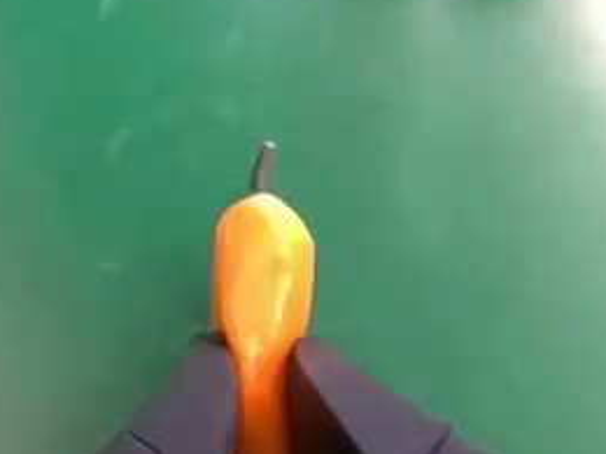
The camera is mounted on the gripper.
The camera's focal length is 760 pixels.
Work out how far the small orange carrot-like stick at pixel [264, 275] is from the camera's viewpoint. 10.5 centimetres.
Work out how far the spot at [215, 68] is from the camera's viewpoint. 15.2 centimetres.
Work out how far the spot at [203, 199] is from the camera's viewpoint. 13.7 centimetres.
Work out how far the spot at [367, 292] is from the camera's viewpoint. 13.6 centimetres.
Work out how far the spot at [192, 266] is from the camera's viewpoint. 13.0 centimetres.
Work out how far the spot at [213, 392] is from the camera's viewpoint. 8.4 centimetres.
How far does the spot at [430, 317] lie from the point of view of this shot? 13.6 centimetres.
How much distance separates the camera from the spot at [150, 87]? 14.7 centimetres.
